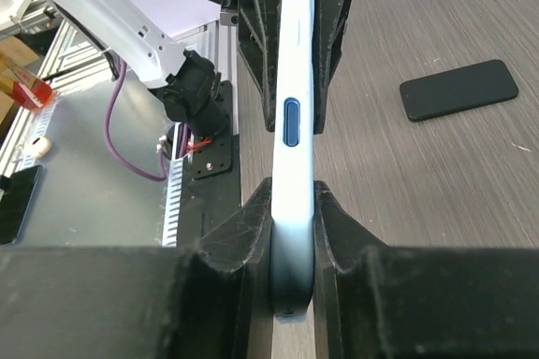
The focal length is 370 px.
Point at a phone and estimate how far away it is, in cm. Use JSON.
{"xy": [464, 88], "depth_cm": 50.5}
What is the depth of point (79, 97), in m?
0.830
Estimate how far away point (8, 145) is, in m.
0.816
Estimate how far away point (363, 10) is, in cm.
67.6
